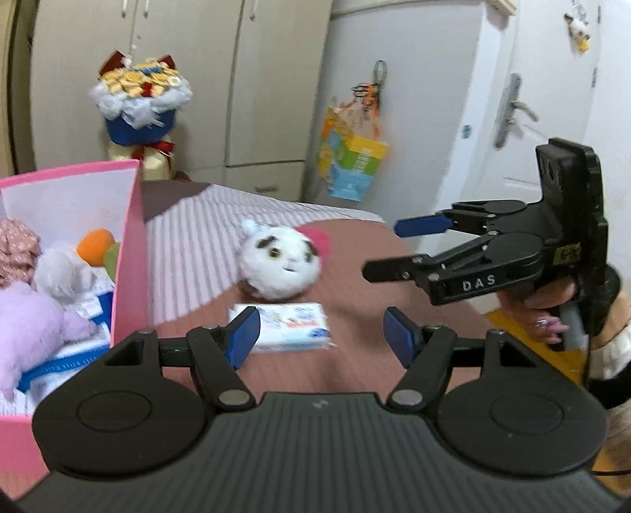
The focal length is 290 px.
<question>Check if the orange ball located at [97, 247] is closer to camera than the colourful paper bag located at [351, 162]. Format: JSON</question>
<answer>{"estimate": true}</answer>
<question>Given 0.3 m, is pixel [451, 149] nearer the camera than that? Format: JSON</question>
<answer>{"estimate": false}</answer>
<question>What's the front-to-back distance from pixel [302, 334] to pixel [388, 123], relative to the camera? Measure in m. Format: JSON</question>
<answer>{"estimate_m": 0.540}</answer>
<question>Pixel [366, 339] is less than 0.51 m from camera, true? Format: JSON</question>
<answer>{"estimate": true}</answer>
<question>Quick check: how far is the orange ball located at [97, 247] from the white tissue pack located at [294, 326]? Measure in m. Format: JSON</question>
<answer>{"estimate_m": 0.229}</answer>
<question>Which is further into the scene, pixel [284, 46] or the white tissue pack located at [294, 326]? Format: JSON</question>
<answer>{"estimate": "pixel [284, 46]"}</answer>
<question>Give me the depth of pixel [408, 39]. Measure in m. Format: JSON</question>
<answer>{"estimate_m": 0.644}</answer>
<question>I want to know how far pixel [302, 334] is from the colourful paper bag located at [351, 162]. Measure in m. Format: JSON</question>
<answer>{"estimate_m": 0.620}</answer>
